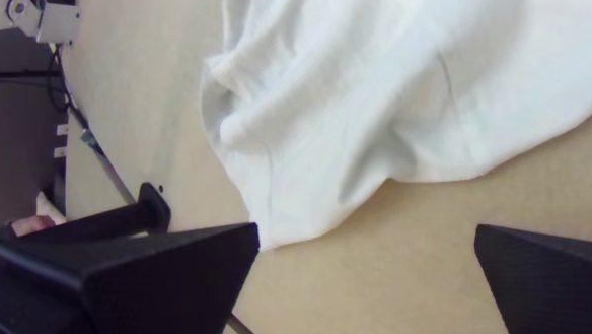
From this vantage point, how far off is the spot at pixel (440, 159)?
around 0.166 m
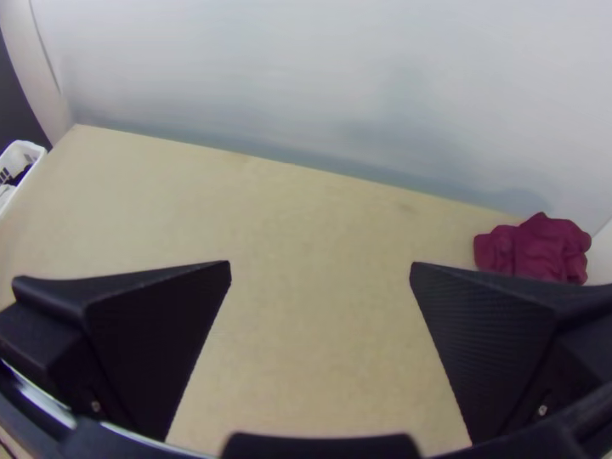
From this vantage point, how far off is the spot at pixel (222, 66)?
around 0.506 m
